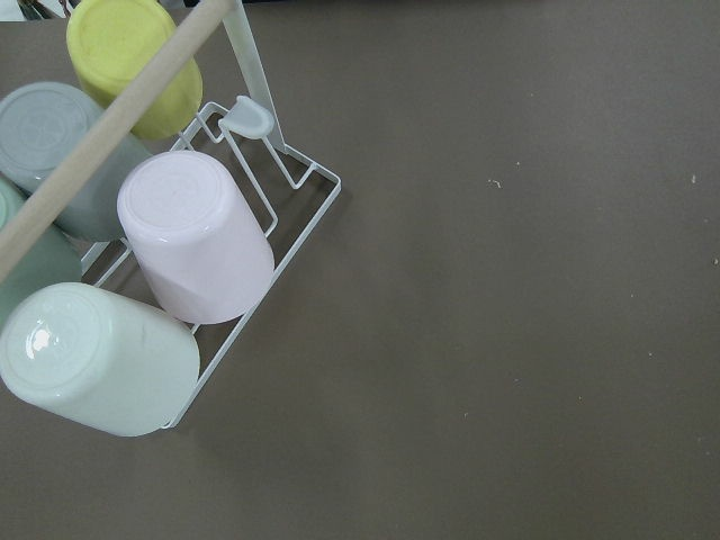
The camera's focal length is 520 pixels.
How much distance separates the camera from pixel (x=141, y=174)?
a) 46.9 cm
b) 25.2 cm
b
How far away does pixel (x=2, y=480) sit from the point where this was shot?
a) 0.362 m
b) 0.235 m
a
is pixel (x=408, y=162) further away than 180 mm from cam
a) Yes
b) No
a
